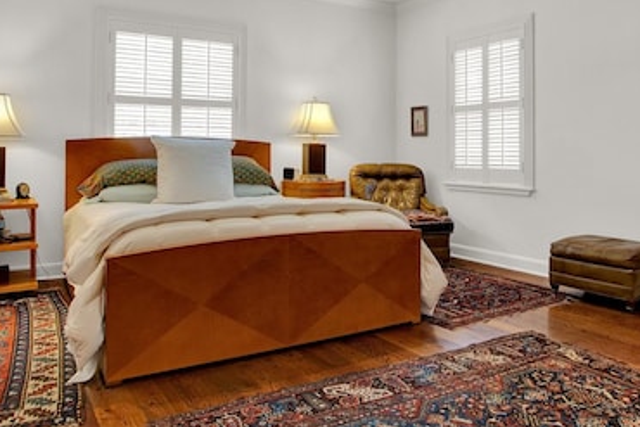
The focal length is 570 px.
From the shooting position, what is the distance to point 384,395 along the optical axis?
2424 mm

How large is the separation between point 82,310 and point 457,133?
12.4ft

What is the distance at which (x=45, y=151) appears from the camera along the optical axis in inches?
179

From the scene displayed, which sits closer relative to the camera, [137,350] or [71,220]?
[137,350]

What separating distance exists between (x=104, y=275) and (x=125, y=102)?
2.61m

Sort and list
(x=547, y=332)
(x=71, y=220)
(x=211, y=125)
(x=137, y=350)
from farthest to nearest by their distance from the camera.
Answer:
(x=211, y=125), (x=71, y=220), (x=547, y=332), (x=137, y=350)

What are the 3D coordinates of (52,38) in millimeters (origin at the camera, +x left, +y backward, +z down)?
(2049, -4493, -1363)

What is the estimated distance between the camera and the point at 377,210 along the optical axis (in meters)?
3.40

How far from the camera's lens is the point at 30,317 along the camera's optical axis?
3674mm

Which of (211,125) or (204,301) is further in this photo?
(211,125)

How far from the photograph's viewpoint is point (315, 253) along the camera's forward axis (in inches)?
118

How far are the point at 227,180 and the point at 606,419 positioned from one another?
2.76 m

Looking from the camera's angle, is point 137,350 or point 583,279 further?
point 583,279

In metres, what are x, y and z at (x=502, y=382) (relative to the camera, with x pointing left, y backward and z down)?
(-0.80, -2.49, 0.73)

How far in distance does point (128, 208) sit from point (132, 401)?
135cm

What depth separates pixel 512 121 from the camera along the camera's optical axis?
4.72 meters

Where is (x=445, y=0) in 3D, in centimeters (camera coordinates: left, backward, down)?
(-123, -532, -209)

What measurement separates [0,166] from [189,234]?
225cm

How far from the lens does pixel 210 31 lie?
198 inches

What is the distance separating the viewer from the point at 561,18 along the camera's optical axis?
4218 millimetres

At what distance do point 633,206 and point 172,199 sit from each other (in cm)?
319

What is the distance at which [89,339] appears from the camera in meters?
2.56

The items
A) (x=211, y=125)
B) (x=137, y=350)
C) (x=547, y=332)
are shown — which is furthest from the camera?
(x=211, y=125)
